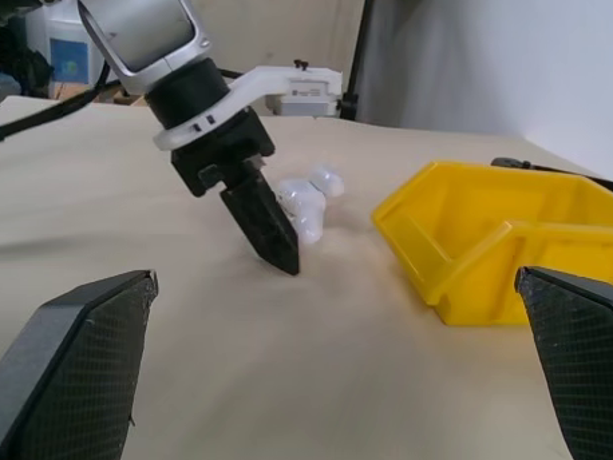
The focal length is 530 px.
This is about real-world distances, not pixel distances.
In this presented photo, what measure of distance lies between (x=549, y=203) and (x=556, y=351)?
406mm

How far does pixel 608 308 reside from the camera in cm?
7.3

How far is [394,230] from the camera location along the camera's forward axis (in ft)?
1.308

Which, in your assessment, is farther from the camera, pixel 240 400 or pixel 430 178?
pixel 430 178

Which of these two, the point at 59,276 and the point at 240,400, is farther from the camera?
the point at 59,276

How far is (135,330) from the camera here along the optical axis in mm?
91

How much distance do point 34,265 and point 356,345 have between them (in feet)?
0.690

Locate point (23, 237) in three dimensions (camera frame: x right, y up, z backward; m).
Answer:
(-0.196, -0.005, -0.365)

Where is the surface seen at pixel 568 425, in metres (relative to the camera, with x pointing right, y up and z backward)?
(0.042, -0.032, -0.083)

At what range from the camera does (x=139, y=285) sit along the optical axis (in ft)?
0.304

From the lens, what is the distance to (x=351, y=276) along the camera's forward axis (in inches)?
15.22

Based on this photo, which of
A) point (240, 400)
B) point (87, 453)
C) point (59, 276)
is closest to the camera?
point (87, 453)

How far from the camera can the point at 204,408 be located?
0.245 meters

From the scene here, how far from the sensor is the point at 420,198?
41.9 cm

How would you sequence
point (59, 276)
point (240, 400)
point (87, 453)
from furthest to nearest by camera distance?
point (59, 276) > point (240, 400) > point (87, 453)

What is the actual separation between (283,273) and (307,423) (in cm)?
14.3

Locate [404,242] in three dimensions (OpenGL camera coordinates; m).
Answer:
(0.071, -0.010, -0.379)

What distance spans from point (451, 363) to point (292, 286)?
0.379 feet

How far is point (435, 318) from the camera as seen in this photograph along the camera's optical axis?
1.151ft

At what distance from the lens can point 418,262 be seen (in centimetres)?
35.3

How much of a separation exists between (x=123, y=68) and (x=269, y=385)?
0.194 m

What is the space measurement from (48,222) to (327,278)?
0.687 ft
